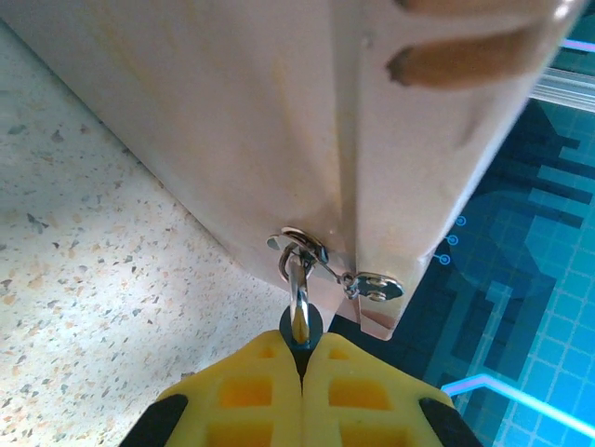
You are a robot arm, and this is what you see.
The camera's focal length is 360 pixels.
what is distance between the spot at pixel x=83, y=142 and the spot at pixel x=150, y=191
(Unit: centimeters) -> The distance is about 3 cm.
Can you estimate how far the spot at pixel x=516, y=222 is from the spot at pixel x=147, y=304 in centimeters? -> Roughly 63 cm in a straight line.
Which of the spot at pixel x=83, y=142 or the spot at pixel x=152, y=319 is the shorter distance from the camera? -> Closer: the spot at pixel x=83, y=142
Ranking the spot at pixel x=147, y=304 and the spot at pixel x=150, y=191 by distance from the camera, which comes out farther? -> The spot at pixel x=147, y=304, it's more distant.
Which is further off, the spot at pixel x=325, y=225 or the spot at pixel x=516, y=222? -> The spot at pixel x=516, y=222 is further.
how far is it the spot at pixel x=152, y=319 to the spot at pixel x=325, y=225
(Unit: centimeters) -> It's about 10 cm.
What is the distance between the camera and the spot at pixel x=114, y=71 in centimeters? -> I'd estimate 7 cm.
